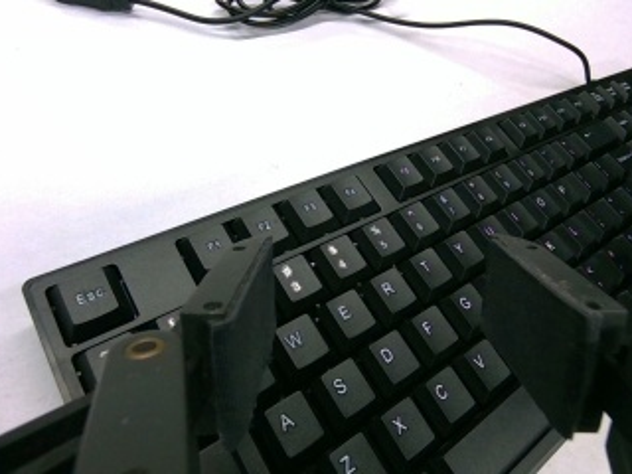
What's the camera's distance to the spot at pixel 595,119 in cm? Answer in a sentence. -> The camera sees the spot at pixel 595,119 at a depth of 24.5 cm.
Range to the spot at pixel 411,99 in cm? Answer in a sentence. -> The spot at pixel 411,99 appears at a camera distance of 24.5 cm.
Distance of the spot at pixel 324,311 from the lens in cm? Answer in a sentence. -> The range from the camera to the spot at pixel 324,311 is 14.0 cm.
